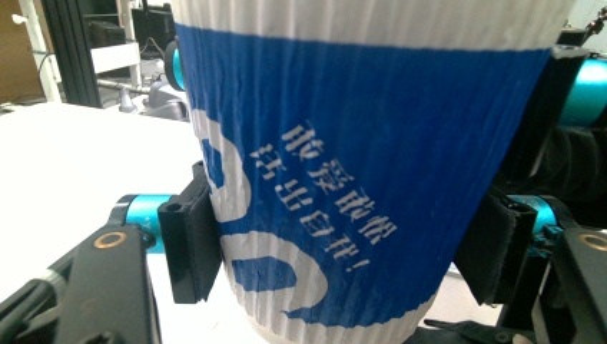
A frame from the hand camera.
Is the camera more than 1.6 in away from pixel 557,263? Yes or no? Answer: yes
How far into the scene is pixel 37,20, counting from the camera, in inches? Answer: 65.4 in.
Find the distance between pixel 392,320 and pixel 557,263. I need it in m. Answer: Approximately 0.036 m.
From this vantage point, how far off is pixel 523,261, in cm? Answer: 7.3 cm.
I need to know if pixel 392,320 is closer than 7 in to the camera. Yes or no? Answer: yes
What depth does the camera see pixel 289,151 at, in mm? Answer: Around 50 mm.
